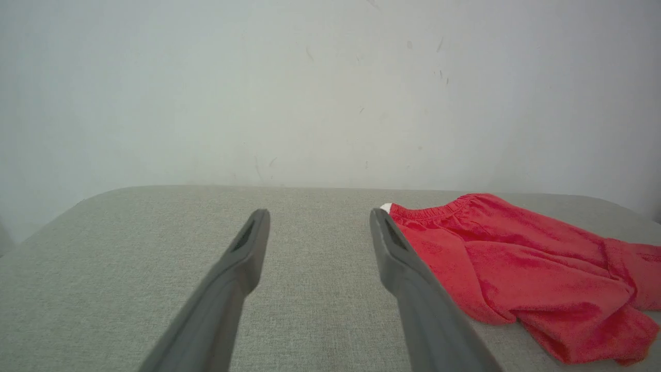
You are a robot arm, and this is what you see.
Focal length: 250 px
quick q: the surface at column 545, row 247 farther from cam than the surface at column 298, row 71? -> No.
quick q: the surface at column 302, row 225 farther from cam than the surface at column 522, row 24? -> No.
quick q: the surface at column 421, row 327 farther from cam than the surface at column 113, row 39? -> No.
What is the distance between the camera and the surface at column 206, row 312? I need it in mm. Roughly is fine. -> Approximately 60 mm.
